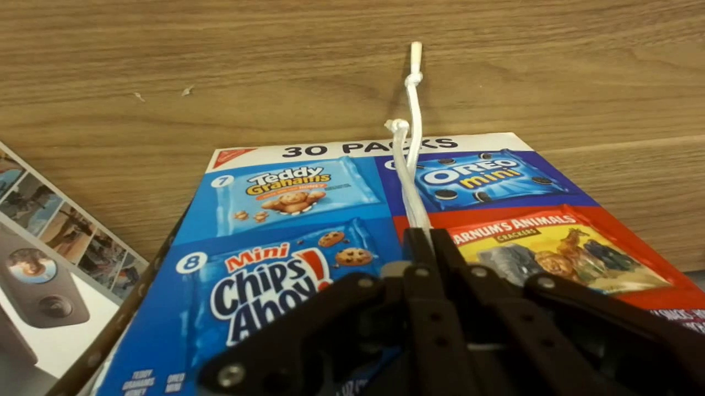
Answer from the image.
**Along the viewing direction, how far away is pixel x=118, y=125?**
The depth is 29.8 centimeters.

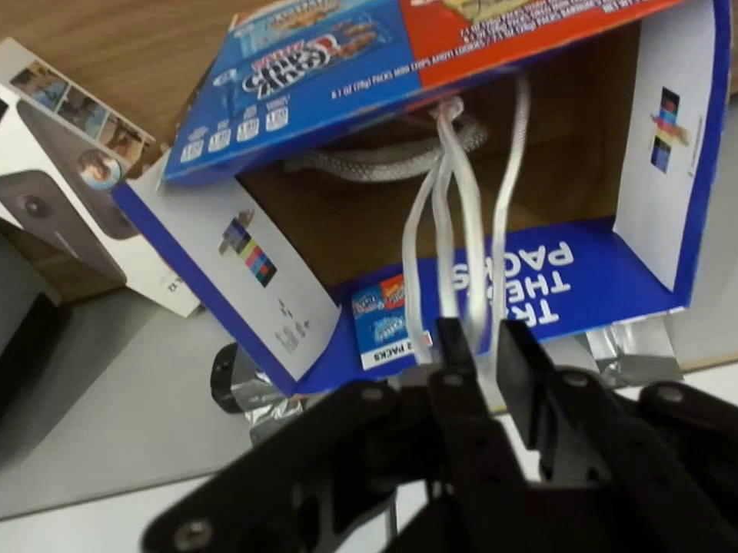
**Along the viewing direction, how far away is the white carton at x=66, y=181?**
The depth is 44.3 centimeters.

